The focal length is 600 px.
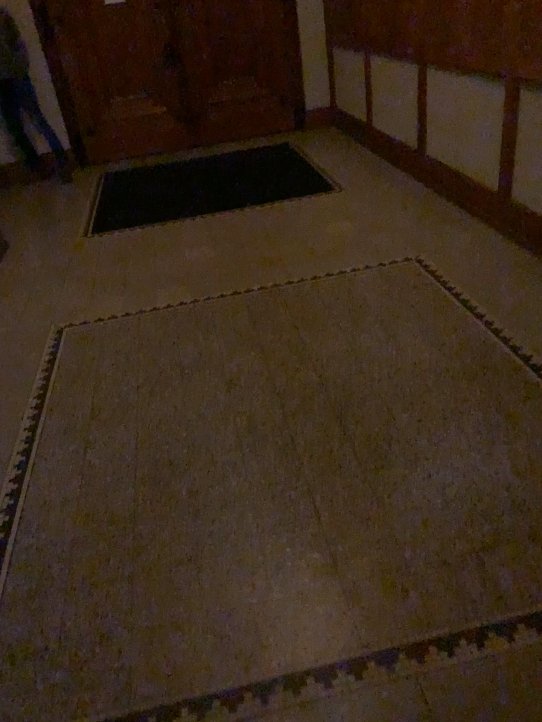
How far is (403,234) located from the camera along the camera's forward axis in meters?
3.87

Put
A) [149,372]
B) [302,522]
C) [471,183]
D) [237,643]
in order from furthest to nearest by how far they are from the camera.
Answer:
[471,183] > [149,372] > [302,522] > [237,643]

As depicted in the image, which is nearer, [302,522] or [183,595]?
[183,595]

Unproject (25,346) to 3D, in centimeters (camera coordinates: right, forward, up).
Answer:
(-131, 321, 3)

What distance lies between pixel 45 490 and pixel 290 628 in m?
1.10

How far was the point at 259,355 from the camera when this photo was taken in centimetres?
281

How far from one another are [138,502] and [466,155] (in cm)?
315

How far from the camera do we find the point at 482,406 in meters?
2.28

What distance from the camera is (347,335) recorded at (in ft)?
9.39

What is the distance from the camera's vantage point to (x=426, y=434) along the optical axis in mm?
2188

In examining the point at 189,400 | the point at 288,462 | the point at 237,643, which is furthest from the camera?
the point at 189,400

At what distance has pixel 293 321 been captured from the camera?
3049mm

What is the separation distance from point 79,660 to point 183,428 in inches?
38.3

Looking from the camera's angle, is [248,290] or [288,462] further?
[248,290]

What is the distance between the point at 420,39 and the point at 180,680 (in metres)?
4.30

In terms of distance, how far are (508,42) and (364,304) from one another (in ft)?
5.31

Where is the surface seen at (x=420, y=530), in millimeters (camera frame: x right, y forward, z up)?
(460, 1821, -541)

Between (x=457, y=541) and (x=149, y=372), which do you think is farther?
(x=149, y=372)

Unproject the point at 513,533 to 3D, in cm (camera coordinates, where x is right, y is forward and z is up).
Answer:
(72, 177, -53)

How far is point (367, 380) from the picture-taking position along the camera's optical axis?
8.29 ft

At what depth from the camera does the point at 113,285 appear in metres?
3.77

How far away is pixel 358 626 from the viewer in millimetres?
1572

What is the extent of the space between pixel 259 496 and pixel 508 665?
89cm
